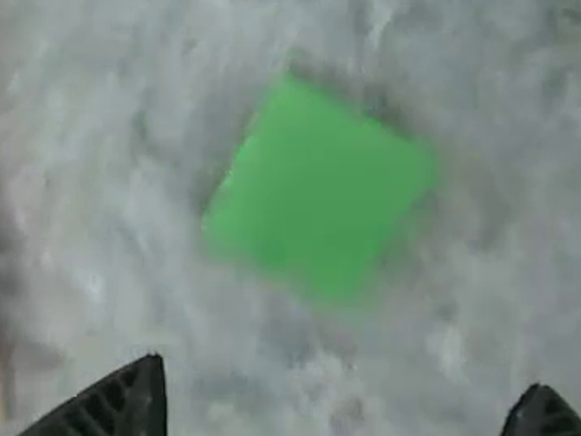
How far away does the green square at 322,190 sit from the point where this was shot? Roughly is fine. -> 14cm
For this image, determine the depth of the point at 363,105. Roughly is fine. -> 15cm
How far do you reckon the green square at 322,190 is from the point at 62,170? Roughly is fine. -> 5cm
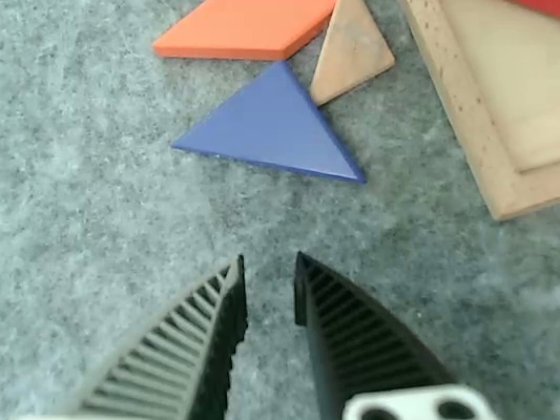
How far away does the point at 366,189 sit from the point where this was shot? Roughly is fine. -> 15cm
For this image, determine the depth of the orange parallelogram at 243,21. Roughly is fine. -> 17cm
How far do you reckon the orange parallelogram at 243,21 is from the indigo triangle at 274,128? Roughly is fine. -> 4cm
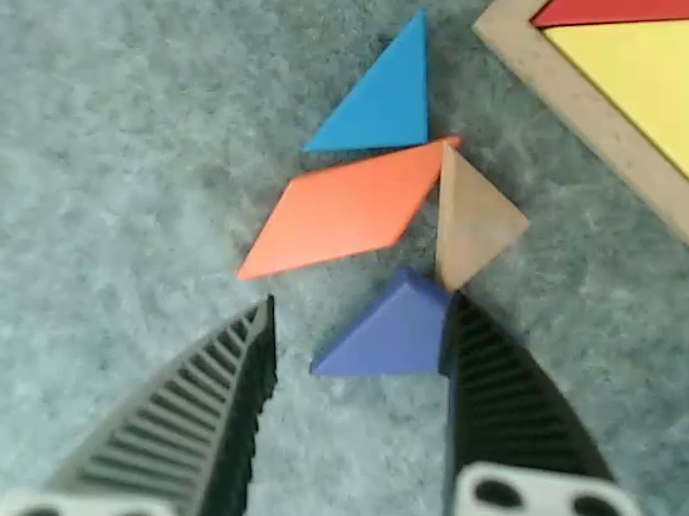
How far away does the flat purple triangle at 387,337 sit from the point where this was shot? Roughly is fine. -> 17cm
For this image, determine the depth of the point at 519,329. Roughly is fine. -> 18cm
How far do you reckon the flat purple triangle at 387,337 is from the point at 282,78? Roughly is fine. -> 8cm
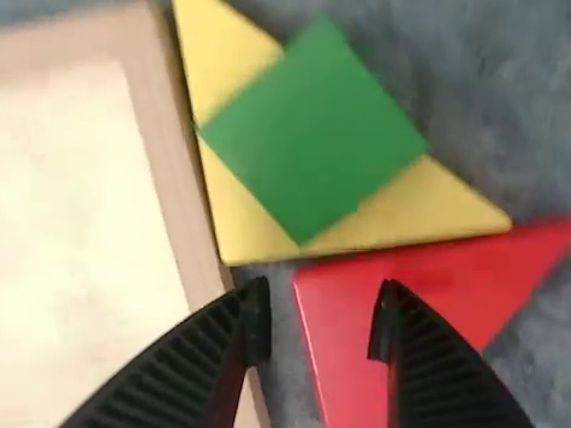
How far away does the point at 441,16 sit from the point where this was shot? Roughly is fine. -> 12cm
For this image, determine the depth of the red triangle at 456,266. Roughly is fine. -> 13cm
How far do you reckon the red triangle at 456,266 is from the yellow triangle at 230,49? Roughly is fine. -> 7cm
